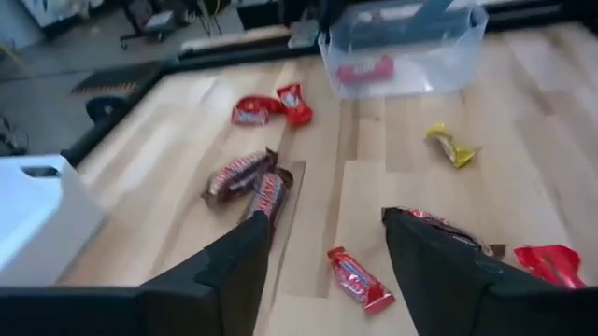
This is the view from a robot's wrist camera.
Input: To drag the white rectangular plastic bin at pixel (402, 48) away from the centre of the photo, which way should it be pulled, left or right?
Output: Right
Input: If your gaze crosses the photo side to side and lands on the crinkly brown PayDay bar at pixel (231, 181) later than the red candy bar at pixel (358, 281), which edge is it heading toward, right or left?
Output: Left
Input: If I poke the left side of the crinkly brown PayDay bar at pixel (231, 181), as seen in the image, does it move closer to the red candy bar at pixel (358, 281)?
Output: Yes
